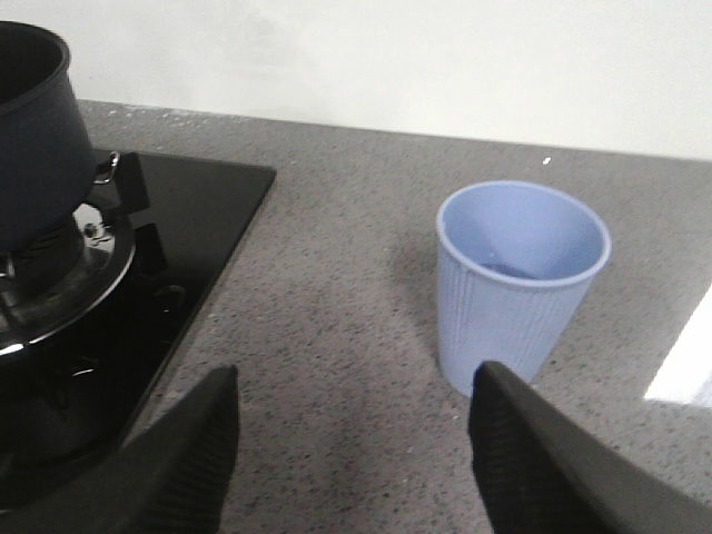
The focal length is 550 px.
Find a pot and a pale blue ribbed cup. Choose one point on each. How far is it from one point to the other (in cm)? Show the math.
Pot: at (48, 164), depth ≈ 30.9 cm
Pale blue ribbed cup: at (523, 250), depth ≈ 29.8 cm
Gap in the image plane ≈ 26.7 cm
Depth gap = 30.9 - 29.8 = 1.1 cm
Distance = √(gap in the image plane² + depth gap²) = √(26.7² + 1.1²) = 26.7 cm
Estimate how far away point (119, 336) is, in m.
0.346
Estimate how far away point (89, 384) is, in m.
0.319
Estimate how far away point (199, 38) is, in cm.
52.3
